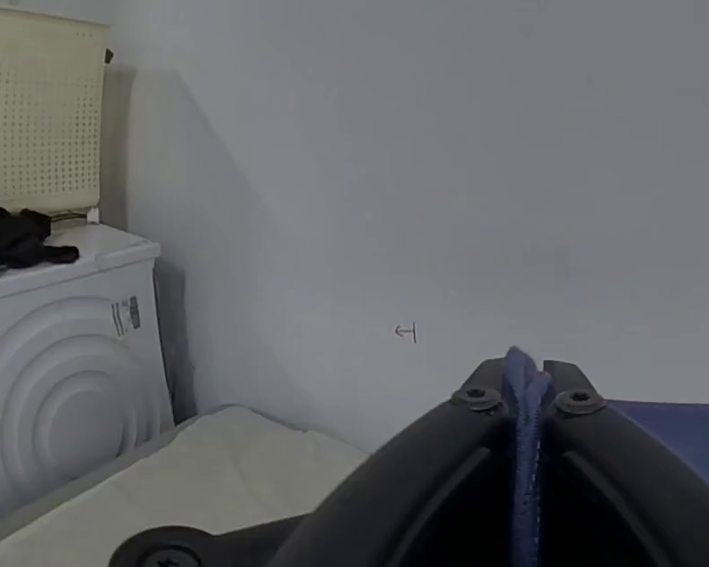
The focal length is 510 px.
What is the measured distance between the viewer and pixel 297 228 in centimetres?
106.8

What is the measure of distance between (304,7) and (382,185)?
0.404 meters

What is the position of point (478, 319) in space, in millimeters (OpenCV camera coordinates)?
(217, 68, 904)

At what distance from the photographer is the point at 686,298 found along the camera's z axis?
70.5 cm

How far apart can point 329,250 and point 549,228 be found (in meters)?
0.442

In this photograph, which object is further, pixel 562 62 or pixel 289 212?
pixel 289 212

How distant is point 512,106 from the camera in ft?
2.534

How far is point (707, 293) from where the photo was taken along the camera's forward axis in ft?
2.245

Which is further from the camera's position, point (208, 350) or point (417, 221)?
point (208, 350)

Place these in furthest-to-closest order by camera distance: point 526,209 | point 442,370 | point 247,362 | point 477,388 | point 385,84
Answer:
point 247,362
point 442,370
point 385,84
point 526,209
point 477,388

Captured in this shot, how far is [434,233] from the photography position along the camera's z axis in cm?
90.5

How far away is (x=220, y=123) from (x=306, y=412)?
669 millimetres

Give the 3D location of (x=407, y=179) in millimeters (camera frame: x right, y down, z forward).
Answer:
(93, -186, 908)

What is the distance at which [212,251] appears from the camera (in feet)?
4.022

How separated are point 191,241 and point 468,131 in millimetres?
762

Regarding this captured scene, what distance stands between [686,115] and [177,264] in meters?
1.200

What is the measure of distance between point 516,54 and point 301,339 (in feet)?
2.413

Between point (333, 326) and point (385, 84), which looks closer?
point (385, 84)

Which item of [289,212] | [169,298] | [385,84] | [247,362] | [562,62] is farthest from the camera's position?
[169,298]

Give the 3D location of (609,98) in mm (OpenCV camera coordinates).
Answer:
(394, -285, 685)

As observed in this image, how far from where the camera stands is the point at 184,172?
48.34 inches

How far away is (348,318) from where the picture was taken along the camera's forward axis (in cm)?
105.5

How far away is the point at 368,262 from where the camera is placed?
3.264 ft
